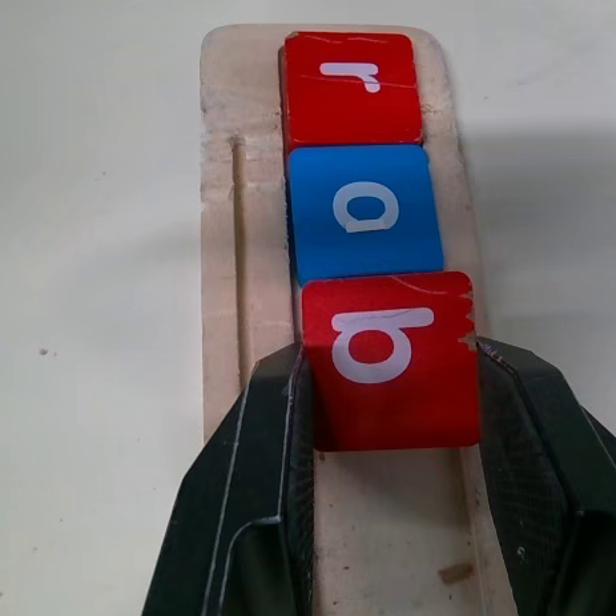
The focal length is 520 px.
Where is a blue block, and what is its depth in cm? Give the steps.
Position in the image: (363, 206)
Edge pixels: (292, 217), (434, 203)
Size in the image = sqrt((434 - 292)^2 + (217 - 203)^2) = 143 px
Actual size ≈ 3.3 cm
Distance from the camera = focal length * actual size / size in the image = 520 * 3.3 / 143 = 12.0 cm
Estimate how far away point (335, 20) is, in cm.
14.8
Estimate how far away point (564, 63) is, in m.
0.154
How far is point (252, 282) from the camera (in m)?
0.123
